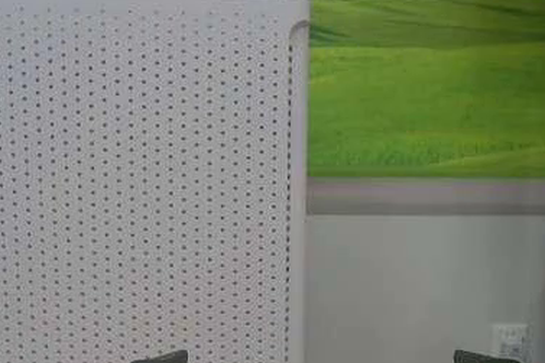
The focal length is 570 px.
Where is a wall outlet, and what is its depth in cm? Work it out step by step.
Position in the image: (511, 337)
Endpoints: (492, 344), (529, 344)
Span in pixels = 529 - 492 = 37 px
Actual span ≈ 9.1 cm
Distance = focal length × actual span / span in pixels = 570 × 9.1 / 37 = 140.2 cm
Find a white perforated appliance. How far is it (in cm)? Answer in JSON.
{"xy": [96, 117], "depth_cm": 73.5}
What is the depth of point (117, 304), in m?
0.765
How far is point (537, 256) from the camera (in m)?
1.317
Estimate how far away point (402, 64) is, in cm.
125.3
